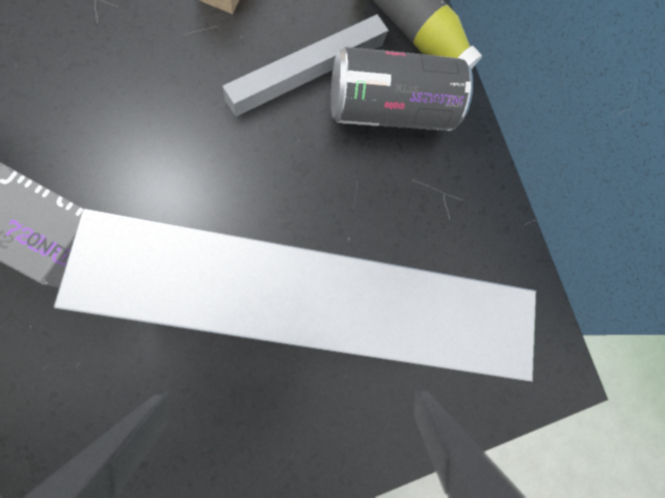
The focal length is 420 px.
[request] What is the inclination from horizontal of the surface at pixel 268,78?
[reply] Approximately 0 degrees
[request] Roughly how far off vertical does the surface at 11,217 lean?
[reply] Approximately 90 degrees
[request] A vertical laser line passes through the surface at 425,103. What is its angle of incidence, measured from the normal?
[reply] Approximately 49 degrees
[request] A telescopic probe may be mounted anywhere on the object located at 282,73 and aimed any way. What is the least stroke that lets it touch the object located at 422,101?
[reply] Approximately 0.3 inches
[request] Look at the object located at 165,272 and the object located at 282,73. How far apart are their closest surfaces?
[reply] Approximately 6.1 inches
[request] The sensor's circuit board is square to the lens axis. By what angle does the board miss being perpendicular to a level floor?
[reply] Approximately 75 degrees
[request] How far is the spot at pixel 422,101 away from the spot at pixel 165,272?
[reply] Approximately 10.9 inches
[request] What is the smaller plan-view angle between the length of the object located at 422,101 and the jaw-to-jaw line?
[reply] Approximately 0 degrees
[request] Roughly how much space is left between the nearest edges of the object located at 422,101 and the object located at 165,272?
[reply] Approximately 6.2 inches
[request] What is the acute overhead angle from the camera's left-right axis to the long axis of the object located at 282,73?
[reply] Approximately 33 degrees
